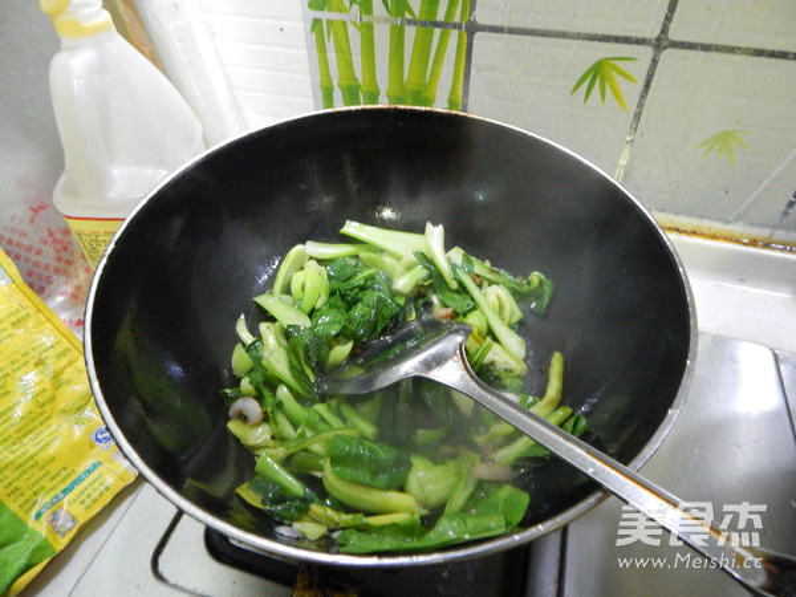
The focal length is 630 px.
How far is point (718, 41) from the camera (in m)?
0.489
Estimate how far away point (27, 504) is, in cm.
46.7
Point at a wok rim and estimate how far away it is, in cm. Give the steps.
Location: (423, 556)
Edge pixels: (94, 397), (689, 381)
Size in pixels = sqrt((689 - 94)^2 + (397 - 381)^2) = 595 px
Physical size: about 31.5 cm
Depth = focal length * physical size / size in pixels = 630 * 31.5 / 595 = 33.4 cm
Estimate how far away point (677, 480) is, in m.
0.483
